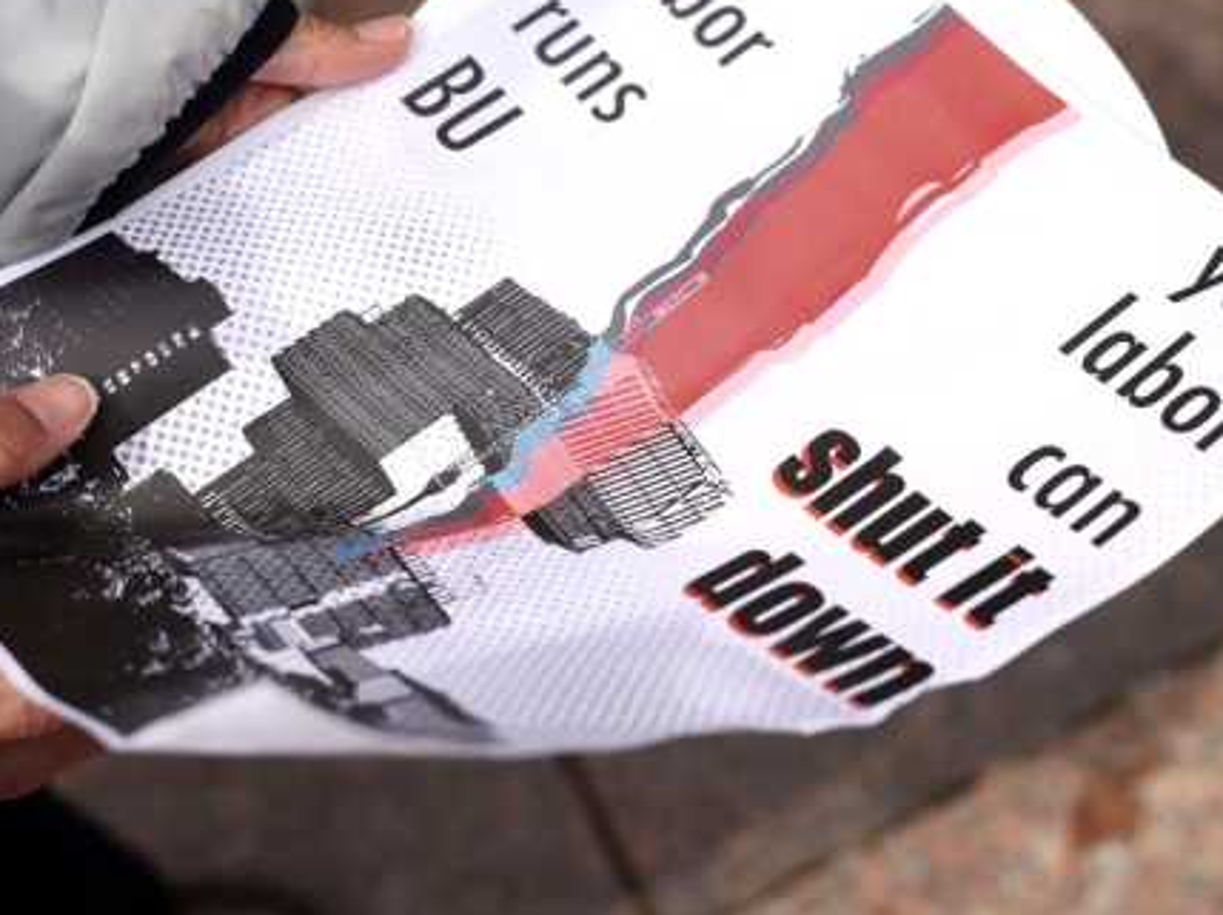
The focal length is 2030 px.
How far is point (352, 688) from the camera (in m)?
0.482
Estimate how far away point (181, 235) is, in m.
0.539
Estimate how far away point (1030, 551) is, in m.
0.499
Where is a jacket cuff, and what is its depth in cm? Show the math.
Pixel: (200, 104)
Edge pixels: (81, 232), (295, 4)
Apparent size = sqrt((295 - 81)**2 + (232 - 4)**2) = 313 px
Physical size ~ 8.0 cm
Distance = focal length * physical size / apparent size = 2030 * 8.0 / 313 = 51.9 cm
